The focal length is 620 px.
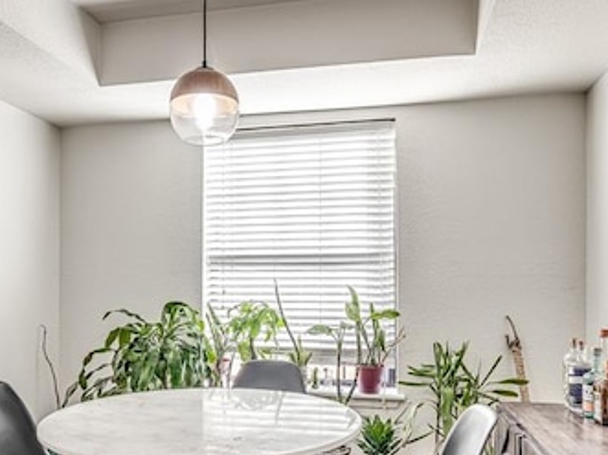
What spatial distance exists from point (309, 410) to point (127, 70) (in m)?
2.02

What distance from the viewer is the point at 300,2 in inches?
121

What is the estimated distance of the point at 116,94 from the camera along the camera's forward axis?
3.35 m

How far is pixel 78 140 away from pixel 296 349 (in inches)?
78.2

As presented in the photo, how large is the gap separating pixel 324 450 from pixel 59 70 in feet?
7.42

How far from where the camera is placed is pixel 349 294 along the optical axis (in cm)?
368

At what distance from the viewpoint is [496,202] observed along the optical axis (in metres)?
3.55

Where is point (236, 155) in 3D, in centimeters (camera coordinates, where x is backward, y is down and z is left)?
(-389, -44, 43)

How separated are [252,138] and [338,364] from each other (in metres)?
1.48

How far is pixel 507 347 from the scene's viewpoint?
346 centimetres

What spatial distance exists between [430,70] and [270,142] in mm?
1118

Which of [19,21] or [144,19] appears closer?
[19,21]

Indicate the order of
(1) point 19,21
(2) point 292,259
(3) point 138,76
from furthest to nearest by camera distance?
1. (2) point 292,259
2. (3) point 138,76
3. (1) point 19,21

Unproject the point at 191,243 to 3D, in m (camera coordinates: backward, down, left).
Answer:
(-3.82, 0.10, 0.71)

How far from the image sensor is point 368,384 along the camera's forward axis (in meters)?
3.42

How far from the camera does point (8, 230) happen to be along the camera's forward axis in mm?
3426

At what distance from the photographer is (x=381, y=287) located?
366 cm

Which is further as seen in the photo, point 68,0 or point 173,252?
point 173,252

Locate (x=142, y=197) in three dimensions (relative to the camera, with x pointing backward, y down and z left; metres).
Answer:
(-3.90, -0.19, 1.04)

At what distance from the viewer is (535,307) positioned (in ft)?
11.4

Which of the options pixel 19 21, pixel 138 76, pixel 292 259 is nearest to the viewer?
pixel 19 21

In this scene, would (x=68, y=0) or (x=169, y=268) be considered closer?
(x=68, y=0)

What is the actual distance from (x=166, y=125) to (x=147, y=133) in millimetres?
140
